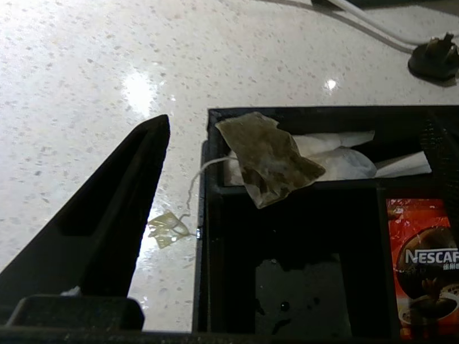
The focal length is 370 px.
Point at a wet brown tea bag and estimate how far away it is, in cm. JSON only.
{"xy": [277, 172], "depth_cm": 15.8}
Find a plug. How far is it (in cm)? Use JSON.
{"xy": [433, 64], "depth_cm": 30.4}
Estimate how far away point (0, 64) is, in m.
0.27
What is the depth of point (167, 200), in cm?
24.5
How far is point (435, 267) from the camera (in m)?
0.20
